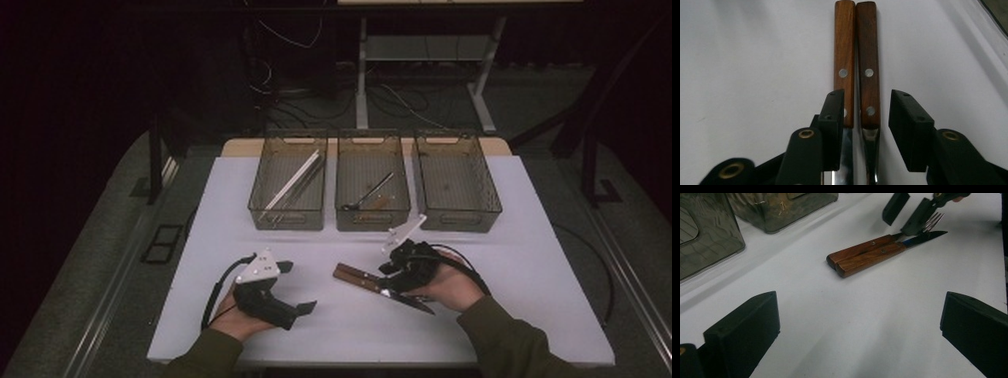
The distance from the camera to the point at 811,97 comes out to 5.5 in.
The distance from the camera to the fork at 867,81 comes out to 5.0 in.
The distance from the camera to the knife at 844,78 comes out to 5.1 in.
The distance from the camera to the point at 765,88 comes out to 5.7 in.
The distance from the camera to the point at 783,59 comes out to 5.9 in.
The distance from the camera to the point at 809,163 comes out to 2.1 in.
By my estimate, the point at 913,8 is 6.0 in from the camera.
